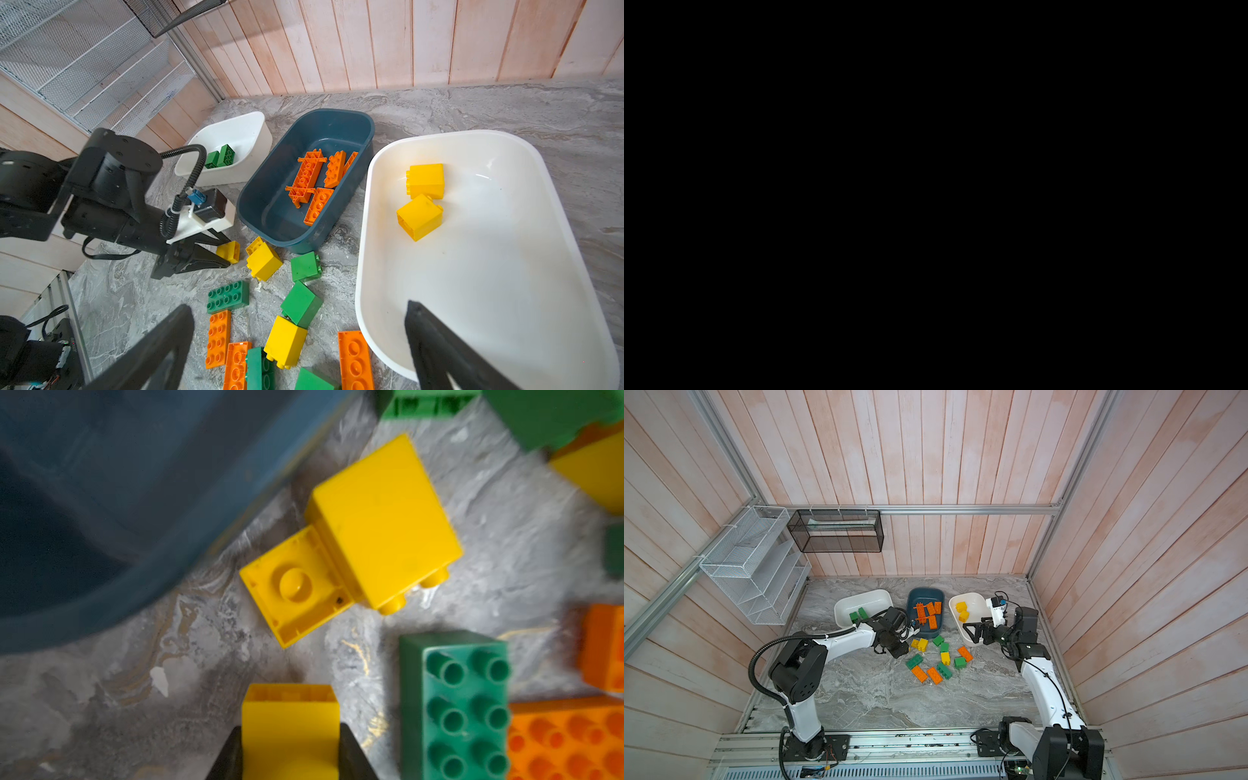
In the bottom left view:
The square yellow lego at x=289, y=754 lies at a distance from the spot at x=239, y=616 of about 0.051 metres.
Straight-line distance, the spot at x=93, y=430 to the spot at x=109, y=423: 0.006 metres.
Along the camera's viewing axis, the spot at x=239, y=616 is 0.105 metres out.
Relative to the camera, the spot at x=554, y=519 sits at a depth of 0.118 metres.
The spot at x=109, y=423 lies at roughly 0.092 metres from the camera.
